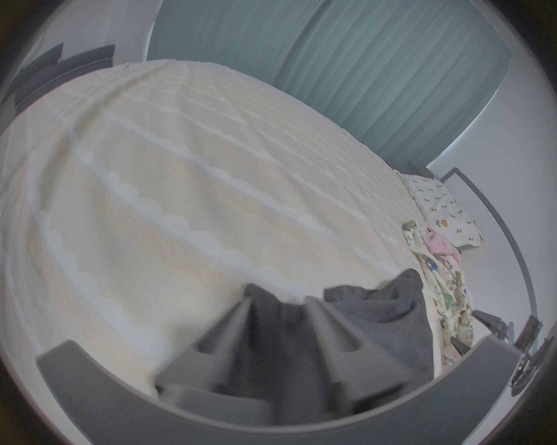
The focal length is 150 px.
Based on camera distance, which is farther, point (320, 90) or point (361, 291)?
point (320, 90)

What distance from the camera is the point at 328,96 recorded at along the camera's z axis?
3.195ft

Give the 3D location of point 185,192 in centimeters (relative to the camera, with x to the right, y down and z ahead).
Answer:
(-8.3, -2.7, 12.1)

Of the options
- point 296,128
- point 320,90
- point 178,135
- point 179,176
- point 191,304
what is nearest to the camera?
point 191,304

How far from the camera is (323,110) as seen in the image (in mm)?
1070

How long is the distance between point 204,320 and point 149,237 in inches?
2.77

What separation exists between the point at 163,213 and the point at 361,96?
150.0 cm

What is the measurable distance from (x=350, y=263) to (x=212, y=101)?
39.7 centimetres

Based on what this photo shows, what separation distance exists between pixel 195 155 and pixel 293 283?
16.9cm

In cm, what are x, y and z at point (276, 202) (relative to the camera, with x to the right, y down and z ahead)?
(-0.2, -2.3, 16.6)

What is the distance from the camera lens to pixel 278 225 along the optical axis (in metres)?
0.149

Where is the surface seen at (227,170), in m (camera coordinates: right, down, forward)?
(-0.057, -0.059, 0.159)

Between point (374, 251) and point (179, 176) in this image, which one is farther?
point (374, 251)

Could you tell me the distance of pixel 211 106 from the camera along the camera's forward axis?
0.237 meters

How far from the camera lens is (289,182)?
0.199 metres

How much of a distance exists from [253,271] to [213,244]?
37 mm

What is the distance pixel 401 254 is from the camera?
250 millimetres

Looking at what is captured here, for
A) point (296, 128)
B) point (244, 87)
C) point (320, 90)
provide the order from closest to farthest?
1. point (296, 128)
2. point (244, 87)
3. point (320, 90)

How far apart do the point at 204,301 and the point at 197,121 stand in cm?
24.6

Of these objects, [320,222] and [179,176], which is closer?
[179,176]

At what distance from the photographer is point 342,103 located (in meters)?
0.986

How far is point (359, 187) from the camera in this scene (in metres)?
0.324

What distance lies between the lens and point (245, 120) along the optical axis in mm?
257
